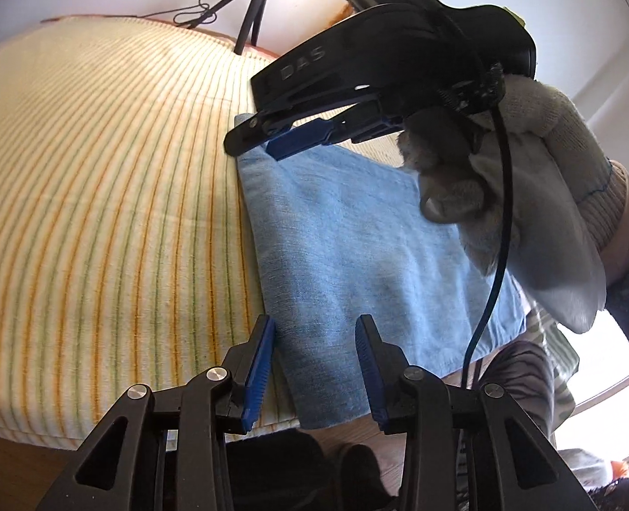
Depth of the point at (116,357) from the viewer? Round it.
9 cm
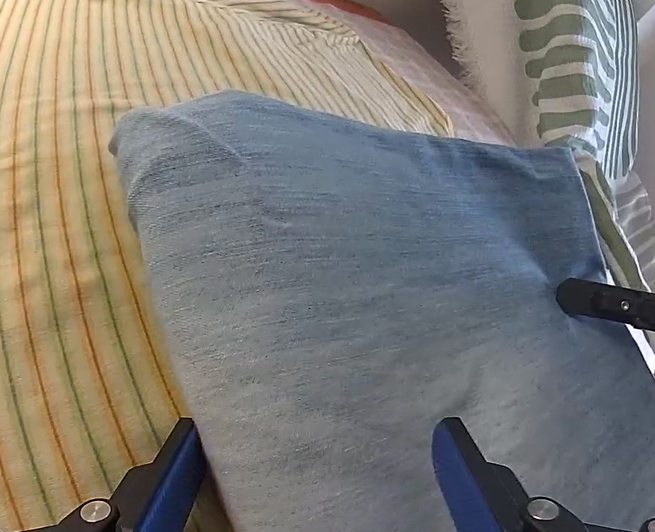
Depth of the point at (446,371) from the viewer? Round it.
15 cm
